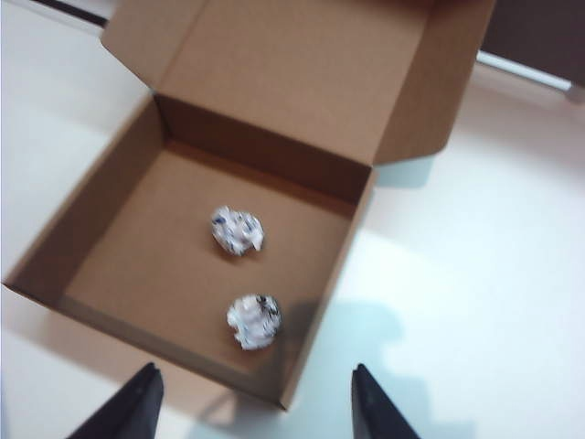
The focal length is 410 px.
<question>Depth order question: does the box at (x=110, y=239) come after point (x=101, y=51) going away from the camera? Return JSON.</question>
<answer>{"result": false}</answer>
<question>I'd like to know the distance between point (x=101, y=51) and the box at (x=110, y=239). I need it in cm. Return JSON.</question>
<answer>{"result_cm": 22.7}</answer>
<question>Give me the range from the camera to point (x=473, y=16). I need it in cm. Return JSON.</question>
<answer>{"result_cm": 31.8}</answer>
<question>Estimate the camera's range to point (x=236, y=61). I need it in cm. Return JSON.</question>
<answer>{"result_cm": 35.6}</answer>
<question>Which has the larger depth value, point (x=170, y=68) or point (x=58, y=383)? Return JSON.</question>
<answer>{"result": "point (x=170, y=68)"}</answer>
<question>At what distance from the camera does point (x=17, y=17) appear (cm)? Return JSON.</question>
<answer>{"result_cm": 47.4}</answer>
